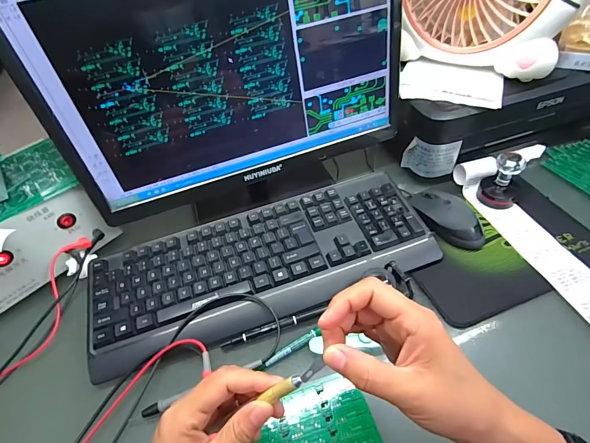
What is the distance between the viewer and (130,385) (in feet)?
1.226

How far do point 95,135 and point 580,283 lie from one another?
604 mm

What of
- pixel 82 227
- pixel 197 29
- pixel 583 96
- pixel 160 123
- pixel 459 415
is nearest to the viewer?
pixel 459 415

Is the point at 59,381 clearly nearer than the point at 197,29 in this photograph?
No

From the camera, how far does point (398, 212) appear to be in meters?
0.486

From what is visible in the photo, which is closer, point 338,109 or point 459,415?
point 459,415

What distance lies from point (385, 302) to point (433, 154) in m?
0.366

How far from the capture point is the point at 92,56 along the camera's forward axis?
36.5 centimetres

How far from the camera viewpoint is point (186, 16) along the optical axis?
0.837m

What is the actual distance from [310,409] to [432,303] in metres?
0.191

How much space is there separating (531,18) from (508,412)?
0.472 m

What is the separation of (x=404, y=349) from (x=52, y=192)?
456mm

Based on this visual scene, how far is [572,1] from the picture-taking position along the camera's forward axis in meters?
0.425

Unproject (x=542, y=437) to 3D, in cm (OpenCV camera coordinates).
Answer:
(15.8, 13.8, 22.2)

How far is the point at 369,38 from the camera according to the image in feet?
1.463

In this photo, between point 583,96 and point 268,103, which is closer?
point 268,103

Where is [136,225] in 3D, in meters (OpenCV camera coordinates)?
(-0.257, 0.006, 0.562)

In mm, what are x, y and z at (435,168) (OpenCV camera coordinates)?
(218, -83, 541)

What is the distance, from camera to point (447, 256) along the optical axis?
18.32 inches

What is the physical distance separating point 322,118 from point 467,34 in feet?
0.802

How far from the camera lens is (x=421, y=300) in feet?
1.402

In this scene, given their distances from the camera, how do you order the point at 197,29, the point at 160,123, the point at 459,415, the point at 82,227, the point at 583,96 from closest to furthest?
the point at 459,415
the point at 197,29
the point at 160,123
the point at 82,227
the point at 583,96

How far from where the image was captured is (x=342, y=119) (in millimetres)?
500
